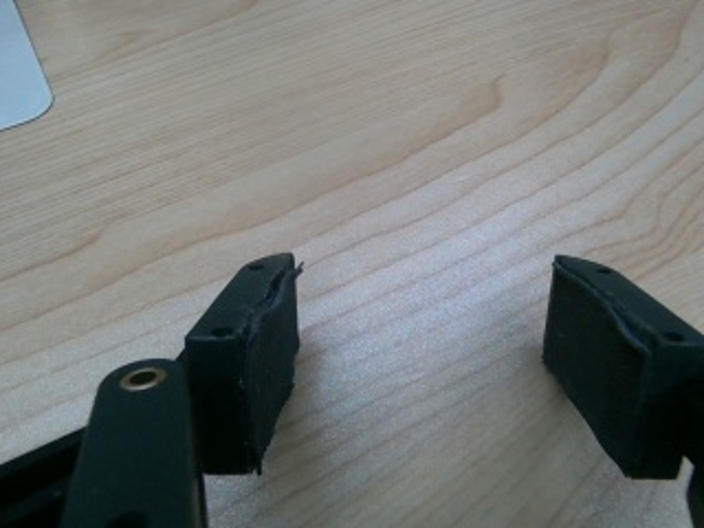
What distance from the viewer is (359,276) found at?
0.12 m

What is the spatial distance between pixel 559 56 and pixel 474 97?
0.04 m

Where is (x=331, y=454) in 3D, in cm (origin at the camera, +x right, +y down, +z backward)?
(-0.4, 3.8, -9.4)

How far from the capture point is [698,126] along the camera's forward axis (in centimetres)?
14.6

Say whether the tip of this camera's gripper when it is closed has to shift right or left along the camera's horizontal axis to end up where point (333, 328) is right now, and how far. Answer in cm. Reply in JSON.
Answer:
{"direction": "left", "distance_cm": 2.0}

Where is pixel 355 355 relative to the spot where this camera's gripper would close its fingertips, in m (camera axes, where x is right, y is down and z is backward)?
(-0.015, 0.013, 0.006)

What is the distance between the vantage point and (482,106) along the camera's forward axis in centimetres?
15.5

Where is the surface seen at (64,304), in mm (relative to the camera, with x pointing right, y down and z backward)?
(-69, 10, -117)

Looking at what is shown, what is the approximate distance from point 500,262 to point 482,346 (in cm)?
2.4

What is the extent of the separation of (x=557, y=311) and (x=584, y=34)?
14.4cm

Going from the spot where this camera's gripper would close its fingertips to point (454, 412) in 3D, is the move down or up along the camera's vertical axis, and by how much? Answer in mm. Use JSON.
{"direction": "down", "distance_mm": 23}

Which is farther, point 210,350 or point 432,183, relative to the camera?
point 432,183

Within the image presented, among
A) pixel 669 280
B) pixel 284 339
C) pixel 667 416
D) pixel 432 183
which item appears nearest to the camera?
pixel 667 416

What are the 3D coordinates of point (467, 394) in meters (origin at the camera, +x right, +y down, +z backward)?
(0.025, 0.028, -0.100)

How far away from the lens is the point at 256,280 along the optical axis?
8.4 cm

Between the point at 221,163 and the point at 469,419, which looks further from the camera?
the point at 221,163

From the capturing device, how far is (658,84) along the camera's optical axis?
0.523ft

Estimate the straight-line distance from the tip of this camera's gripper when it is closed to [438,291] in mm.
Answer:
6

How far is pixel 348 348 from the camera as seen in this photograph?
10.8cm

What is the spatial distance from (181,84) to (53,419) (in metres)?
0.11

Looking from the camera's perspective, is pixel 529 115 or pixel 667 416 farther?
pixel 529 115

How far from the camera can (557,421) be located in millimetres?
96

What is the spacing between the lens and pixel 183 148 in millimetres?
148

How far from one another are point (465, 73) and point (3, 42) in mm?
170

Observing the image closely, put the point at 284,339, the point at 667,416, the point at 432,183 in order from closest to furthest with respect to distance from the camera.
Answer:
the point at 667,416 → the point at 284,339 → the point at 432,183

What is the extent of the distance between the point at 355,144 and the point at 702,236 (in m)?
0.10

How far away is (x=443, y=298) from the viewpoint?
114mm
